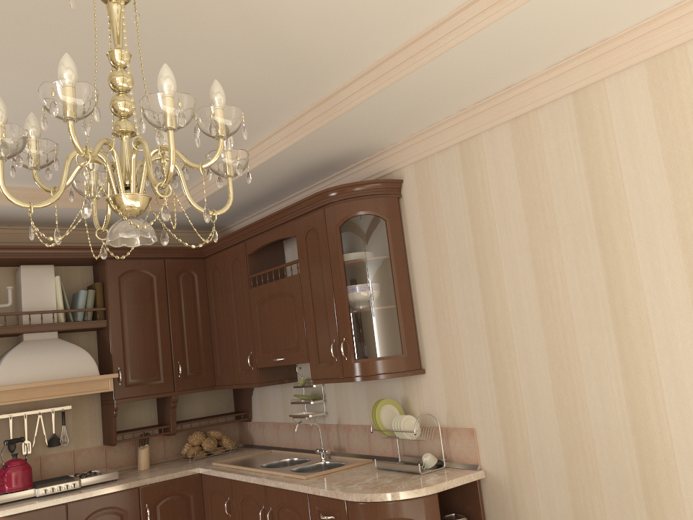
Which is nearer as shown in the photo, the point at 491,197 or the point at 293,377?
the point at 491,197

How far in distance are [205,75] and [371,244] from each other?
123cm

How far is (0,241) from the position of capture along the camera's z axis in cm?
410

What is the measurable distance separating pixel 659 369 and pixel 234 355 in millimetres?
2726

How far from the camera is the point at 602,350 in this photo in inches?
98.9

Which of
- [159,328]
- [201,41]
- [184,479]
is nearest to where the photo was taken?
[201,41]

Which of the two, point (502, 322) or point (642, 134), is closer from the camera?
point (642, 134)

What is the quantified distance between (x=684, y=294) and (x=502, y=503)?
4.14ft

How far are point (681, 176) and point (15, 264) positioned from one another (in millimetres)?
3770

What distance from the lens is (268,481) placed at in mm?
3355

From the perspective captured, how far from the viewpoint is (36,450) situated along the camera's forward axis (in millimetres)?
4026

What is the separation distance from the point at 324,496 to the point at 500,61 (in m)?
2.06

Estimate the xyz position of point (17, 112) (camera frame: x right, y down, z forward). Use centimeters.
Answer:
(-139, -62, 268)

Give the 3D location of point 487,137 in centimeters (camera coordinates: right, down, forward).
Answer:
(65, -57, 295)

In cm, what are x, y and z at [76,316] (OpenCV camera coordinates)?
(-173, 36, 408)

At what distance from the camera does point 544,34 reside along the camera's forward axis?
2.33m

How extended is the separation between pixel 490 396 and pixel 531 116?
1.27 metres

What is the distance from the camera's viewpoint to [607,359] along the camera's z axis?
8.19 feet

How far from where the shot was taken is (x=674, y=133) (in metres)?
2.29

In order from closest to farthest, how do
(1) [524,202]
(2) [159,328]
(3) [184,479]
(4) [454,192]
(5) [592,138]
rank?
(5) [592,138]
(1) [524,202]
(4) [454,192]
(3) [184,479]
(2) [159,328]

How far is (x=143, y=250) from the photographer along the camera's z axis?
4355 mm

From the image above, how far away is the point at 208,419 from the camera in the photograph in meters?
4.52

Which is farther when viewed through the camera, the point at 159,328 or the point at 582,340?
the point at 159,328
